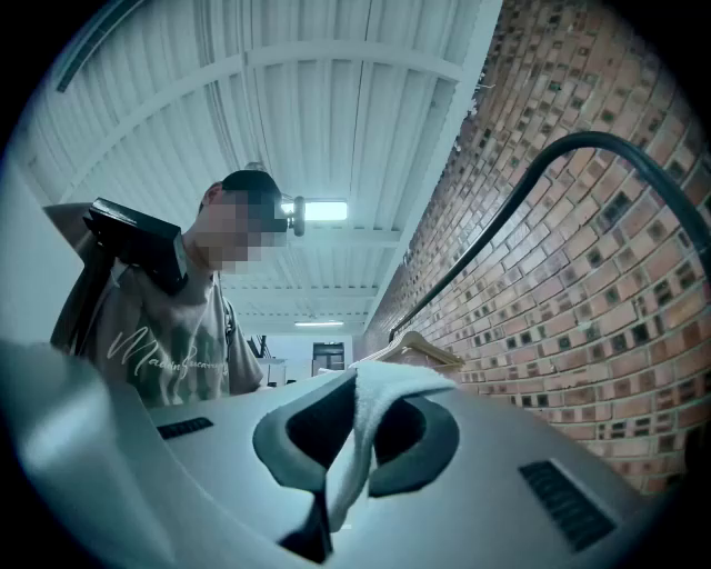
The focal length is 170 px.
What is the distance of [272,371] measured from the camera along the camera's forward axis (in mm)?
4825

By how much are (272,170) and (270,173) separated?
1.72 inches

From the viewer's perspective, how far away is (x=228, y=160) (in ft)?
3.49

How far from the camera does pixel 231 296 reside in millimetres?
3120

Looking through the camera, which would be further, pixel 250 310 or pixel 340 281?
pixel 250 310

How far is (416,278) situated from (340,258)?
1334 mm

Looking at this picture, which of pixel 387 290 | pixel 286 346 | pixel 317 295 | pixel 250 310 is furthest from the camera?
pixel 286 346

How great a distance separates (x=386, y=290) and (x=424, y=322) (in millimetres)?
1225

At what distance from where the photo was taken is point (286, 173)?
131.2cm

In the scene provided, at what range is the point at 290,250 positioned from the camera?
2.26 meters

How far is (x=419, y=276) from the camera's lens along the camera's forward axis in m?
1.42

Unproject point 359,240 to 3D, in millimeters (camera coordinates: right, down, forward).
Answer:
(0, -558, 1950)

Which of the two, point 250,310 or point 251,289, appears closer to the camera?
point 251,289

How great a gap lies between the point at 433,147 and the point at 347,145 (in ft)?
2.49

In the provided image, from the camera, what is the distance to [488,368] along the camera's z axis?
2.088 feet

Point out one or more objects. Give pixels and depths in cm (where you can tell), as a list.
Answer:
- rail [492, 227]: 25.2 cm
- cloth [383, 383]

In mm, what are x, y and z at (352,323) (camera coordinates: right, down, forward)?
(-187, 1024, 4653)

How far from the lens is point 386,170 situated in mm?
1370
